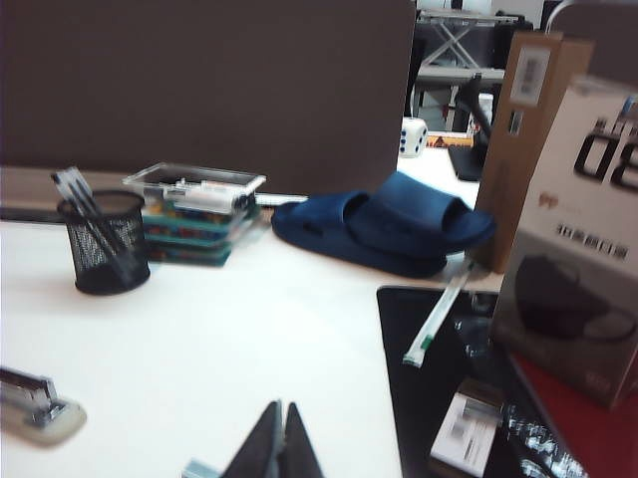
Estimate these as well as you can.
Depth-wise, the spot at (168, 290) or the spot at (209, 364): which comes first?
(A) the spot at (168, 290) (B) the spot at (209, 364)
B

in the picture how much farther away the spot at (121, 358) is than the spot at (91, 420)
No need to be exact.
3 inches

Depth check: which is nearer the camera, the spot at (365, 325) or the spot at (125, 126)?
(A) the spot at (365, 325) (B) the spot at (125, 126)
A

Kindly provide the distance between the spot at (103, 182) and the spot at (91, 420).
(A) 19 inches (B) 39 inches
A

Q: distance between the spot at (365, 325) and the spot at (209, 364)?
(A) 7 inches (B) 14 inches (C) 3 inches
A

